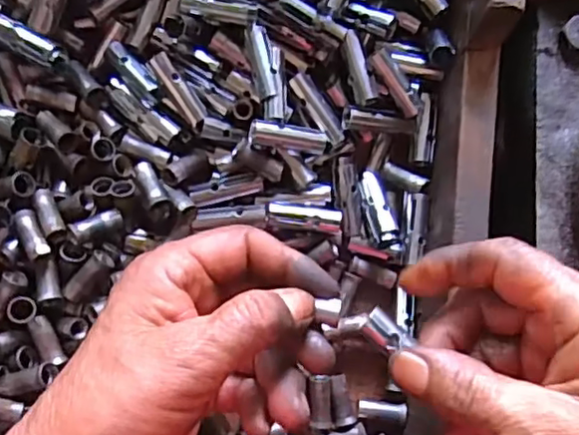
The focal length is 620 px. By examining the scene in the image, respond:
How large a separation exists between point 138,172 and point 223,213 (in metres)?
0.05

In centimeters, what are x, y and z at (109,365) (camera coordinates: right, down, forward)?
(-6.0, 4.9, 20.6)

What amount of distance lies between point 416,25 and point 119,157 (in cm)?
16.7

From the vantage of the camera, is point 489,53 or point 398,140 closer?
point 489,53

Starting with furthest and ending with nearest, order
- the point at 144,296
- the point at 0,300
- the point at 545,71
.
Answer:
the point at 545,71
the point at 0,300
the point at 144,296

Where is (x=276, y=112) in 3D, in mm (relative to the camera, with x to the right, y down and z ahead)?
(-6, -51, 300)

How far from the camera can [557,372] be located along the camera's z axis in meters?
0.20

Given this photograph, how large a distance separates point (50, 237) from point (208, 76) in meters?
0.11

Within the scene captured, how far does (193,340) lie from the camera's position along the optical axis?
0.21 metres

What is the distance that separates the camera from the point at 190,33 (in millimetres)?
309

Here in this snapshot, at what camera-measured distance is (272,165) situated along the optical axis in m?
0.30

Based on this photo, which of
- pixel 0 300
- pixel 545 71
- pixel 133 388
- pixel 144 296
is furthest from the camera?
pixel 545 71

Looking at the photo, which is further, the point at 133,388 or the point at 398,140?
the point at 398,140

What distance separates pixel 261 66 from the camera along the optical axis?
0.30 metres

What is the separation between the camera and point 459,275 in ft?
0.77

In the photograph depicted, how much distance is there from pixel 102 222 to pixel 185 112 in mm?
67

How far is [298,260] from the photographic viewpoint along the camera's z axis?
9.67 inches

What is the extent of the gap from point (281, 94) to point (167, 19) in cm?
6.9

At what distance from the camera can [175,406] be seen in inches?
8.01

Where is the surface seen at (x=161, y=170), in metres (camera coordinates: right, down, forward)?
(-0.062, -0.023, 0.302)

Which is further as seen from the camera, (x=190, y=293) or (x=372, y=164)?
(x=372, y=164)

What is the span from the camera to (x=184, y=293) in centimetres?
23.0
